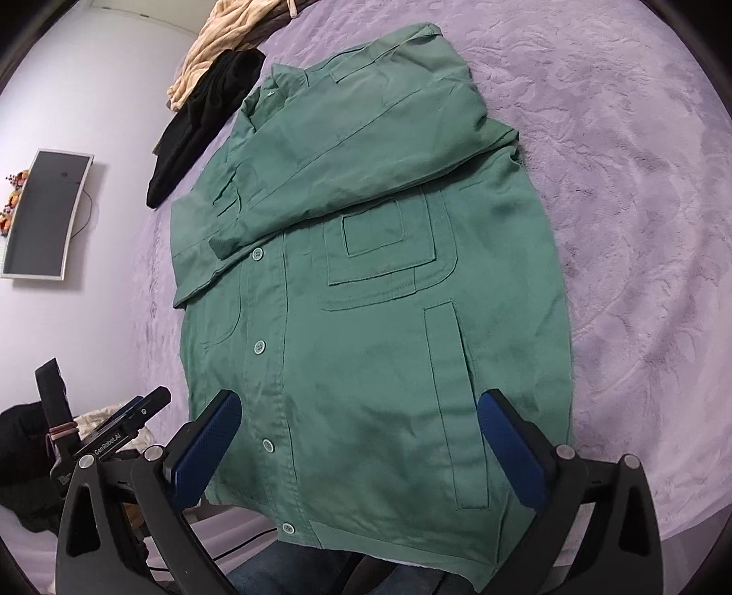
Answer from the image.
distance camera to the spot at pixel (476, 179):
17 cm
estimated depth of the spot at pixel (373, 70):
21 cm
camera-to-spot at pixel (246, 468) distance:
28 cm
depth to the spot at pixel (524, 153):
15 cm
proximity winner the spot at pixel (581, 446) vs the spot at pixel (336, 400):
the spot at pixel (581, 446)
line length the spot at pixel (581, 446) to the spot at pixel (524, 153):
20 cm
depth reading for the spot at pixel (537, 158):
15 cm
